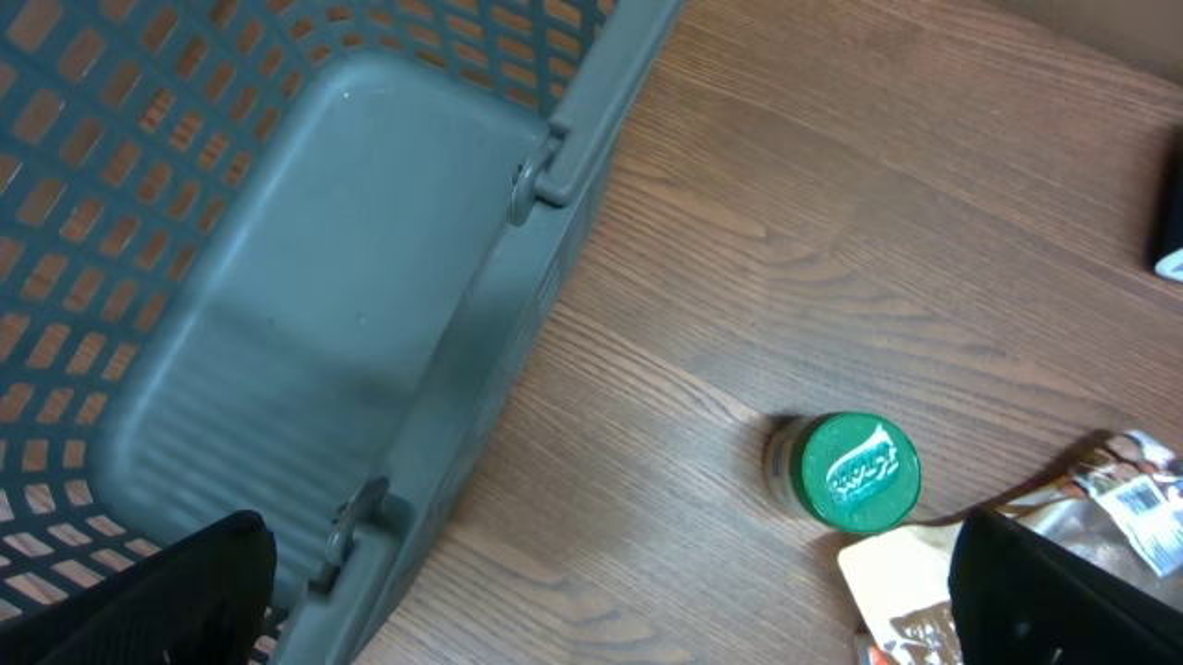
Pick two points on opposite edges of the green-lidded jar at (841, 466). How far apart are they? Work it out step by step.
True span: about 6.2 cm
Opposite edges: (841, 412), (841, 529)
Apparent span = 529 - 412 = 117 px
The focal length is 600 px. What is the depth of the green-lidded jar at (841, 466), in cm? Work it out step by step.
Depth = focal length * true span / apparent span = 600 * 6.2 / 117 = 31.8 cm
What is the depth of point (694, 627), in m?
0.39
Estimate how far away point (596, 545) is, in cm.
40.3
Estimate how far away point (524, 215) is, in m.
0.15
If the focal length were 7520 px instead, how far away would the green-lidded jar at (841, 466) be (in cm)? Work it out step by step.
Depth = focal length * true span / apparent span = 7520 * 6.2 / 117 = 398.5 cm
